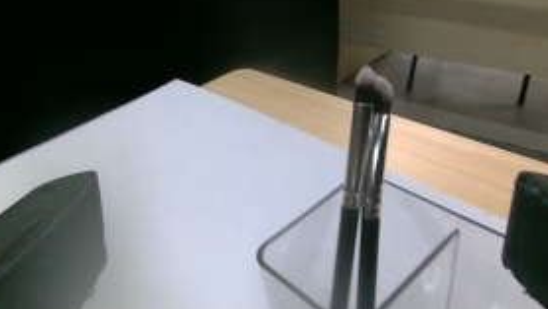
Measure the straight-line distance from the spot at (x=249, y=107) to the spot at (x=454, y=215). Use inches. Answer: 14.4
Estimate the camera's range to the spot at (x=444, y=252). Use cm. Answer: 14.3
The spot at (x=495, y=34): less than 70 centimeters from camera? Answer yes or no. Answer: No
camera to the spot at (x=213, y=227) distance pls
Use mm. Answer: 306
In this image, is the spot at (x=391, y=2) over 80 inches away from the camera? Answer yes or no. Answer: No
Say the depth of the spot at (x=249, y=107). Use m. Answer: 0.494
